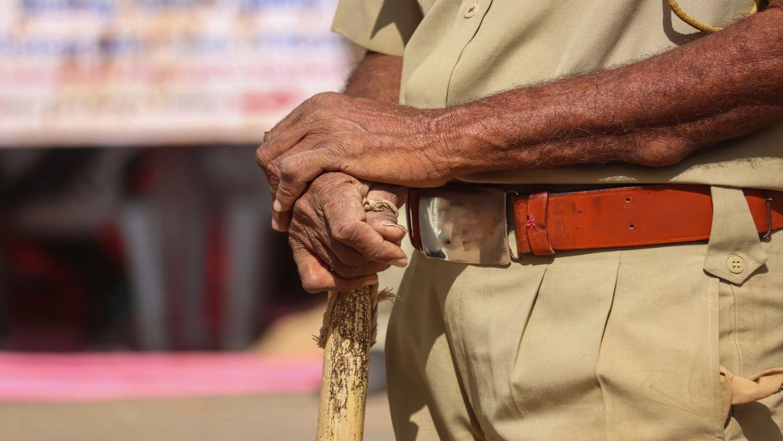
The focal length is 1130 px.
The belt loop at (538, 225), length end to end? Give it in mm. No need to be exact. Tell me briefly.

close to 46 millimetres

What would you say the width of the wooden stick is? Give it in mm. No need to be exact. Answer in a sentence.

It measures about 34 millimetres.

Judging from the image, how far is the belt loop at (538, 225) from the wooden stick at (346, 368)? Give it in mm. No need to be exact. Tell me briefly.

About 182 millimetres apart.

